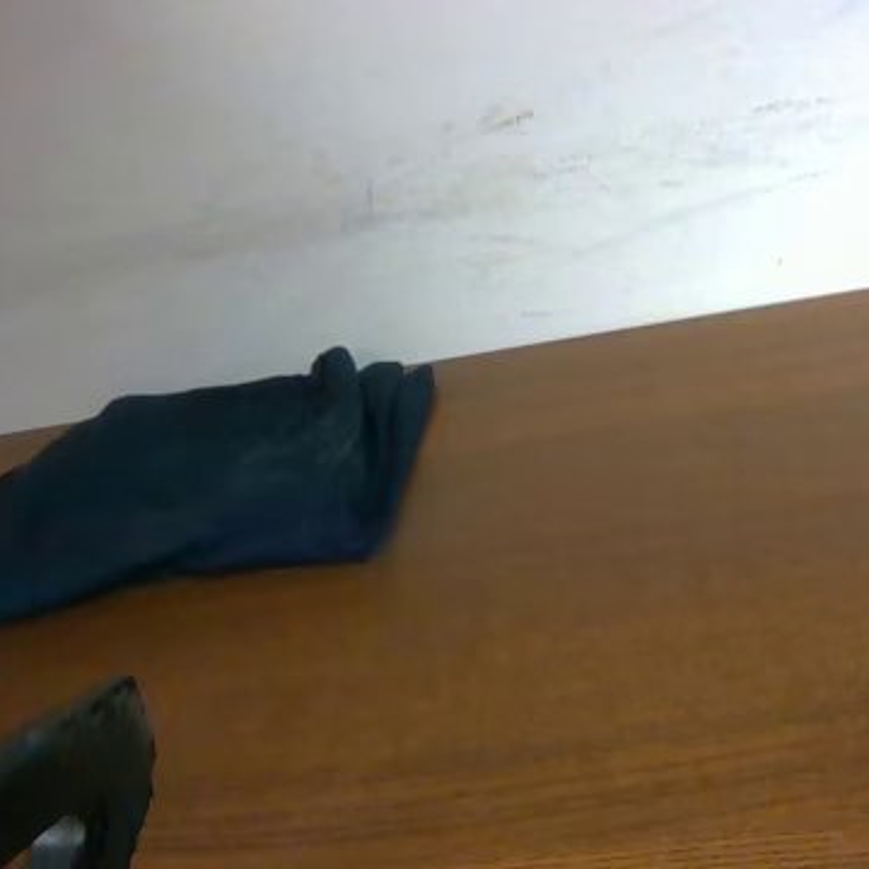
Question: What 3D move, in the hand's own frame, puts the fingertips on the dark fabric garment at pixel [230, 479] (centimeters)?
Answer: Left: 18.5 cm, down: 15.9 cm and forward: 34.1 cm.

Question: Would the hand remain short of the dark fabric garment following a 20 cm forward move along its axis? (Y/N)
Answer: Y.

